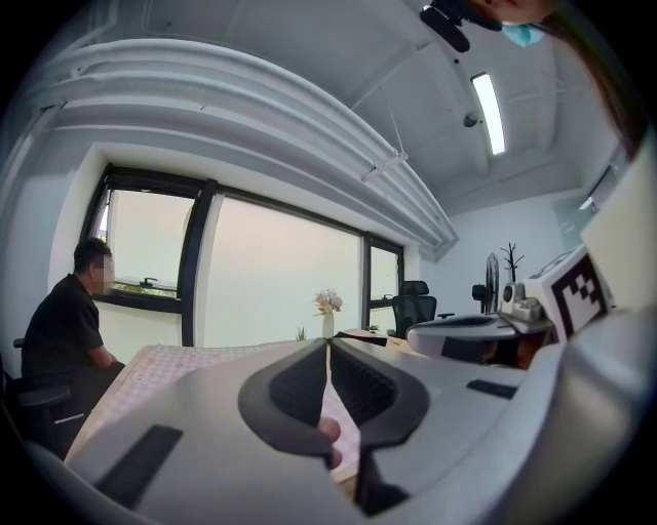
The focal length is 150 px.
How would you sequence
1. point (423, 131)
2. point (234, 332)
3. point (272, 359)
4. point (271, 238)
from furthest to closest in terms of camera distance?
1. point (423, 131)
2. point (271, 238)
3. point (234, 332)
4. point (272, 359)

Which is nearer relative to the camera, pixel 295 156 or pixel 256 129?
pixel 256 129

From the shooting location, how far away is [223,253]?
1031mm

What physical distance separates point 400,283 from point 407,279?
0.120 metres

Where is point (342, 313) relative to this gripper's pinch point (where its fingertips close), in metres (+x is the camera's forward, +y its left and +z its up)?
(1.520, -0.144, -0.501)

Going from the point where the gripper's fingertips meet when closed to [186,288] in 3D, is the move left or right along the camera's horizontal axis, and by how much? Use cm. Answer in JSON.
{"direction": "left", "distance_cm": 90.8}

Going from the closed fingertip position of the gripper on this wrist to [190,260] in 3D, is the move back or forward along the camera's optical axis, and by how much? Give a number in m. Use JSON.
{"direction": "forward", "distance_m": 0.693}

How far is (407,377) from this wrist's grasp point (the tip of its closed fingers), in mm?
61

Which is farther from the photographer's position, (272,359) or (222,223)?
(222,223)

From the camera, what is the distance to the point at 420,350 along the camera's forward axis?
0.415ft

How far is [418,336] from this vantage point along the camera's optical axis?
0.131 metres

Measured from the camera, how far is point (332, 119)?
700 millimetres

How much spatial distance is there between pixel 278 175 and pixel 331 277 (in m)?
1.054

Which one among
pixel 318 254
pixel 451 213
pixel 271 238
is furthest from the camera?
pixel 451 213

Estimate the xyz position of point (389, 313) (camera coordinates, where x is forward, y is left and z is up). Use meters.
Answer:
(2.118, -0.895, -0.746)

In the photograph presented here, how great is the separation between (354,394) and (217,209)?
53.39 inches

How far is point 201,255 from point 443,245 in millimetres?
3758

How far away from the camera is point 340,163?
3.495ft

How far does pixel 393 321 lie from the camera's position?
216.8 centimetres

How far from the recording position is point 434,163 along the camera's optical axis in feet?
7.346

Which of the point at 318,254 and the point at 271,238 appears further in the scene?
the point at 318,254

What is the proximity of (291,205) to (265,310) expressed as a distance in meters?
0.929

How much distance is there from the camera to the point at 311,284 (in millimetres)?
1450

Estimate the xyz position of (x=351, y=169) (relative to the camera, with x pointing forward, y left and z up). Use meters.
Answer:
(1.129, -0.187, 0.748)

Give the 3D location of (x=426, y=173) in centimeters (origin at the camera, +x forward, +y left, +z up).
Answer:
(254.3, -196.0, 177.6)

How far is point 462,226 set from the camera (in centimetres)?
248.2

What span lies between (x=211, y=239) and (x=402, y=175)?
1.613 meters
